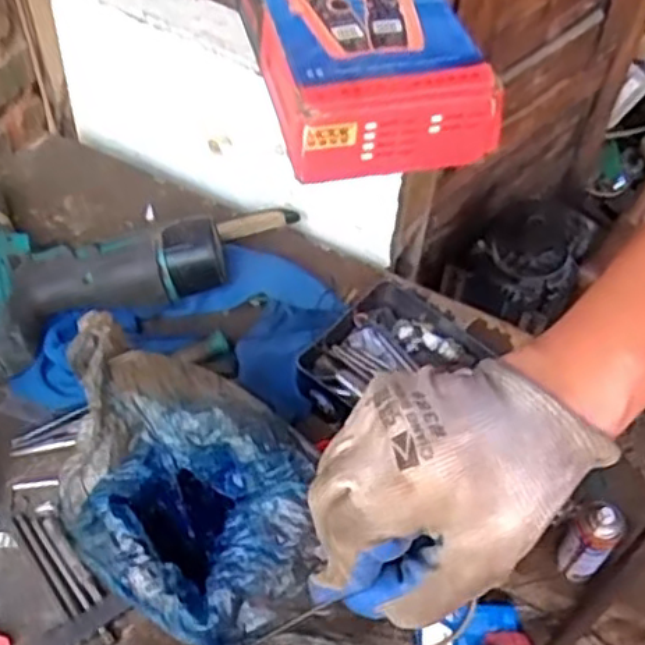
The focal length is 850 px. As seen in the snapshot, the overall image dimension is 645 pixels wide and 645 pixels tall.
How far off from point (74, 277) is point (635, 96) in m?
1.21

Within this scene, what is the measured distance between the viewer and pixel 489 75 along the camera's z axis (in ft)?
1.83

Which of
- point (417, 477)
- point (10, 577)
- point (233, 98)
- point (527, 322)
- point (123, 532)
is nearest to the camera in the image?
point (417, 477)

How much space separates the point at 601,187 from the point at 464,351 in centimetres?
119.3

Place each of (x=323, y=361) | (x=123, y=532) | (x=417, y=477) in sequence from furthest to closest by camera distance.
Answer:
(x=323, y=361) > (x=123, y=532) > (x=417, y=477)

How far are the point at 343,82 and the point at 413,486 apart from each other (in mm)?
333

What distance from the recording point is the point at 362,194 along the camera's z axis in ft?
2.25

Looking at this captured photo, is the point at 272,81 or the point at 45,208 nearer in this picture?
the point at 272,81

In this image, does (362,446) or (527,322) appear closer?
(362,446)

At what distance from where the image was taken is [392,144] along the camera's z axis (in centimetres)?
57.2

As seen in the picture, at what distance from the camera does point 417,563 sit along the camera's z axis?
34.3 centimetres

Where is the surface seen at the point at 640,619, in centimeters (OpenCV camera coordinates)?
(51.4, 48.1, 136.7)

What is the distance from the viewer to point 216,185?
0.78 m

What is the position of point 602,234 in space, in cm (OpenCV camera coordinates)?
(46.3, -14.4, 143.7)

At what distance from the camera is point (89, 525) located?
454mm

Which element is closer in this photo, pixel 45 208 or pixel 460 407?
pixel 460 407

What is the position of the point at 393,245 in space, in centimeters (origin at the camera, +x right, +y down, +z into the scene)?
(5.8, -6.2, 70.2)

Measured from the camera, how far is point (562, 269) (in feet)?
4.29

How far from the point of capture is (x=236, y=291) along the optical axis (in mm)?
662

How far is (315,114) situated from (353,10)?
11.4 cm

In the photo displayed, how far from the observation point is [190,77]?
0.71 metres

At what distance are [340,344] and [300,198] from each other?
0.17 metres

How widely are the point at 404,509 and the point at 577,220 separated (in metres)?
1.12
